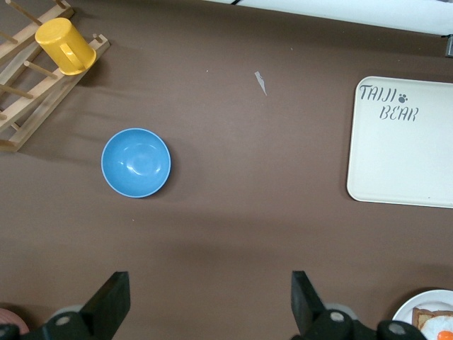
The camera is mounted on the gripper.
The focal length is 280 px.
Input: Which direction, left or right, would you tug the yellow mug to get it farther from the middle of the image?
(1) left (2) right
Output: (1) left
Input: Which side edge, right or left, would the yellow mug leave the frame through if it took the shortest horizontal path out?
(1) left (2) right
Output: (1) left
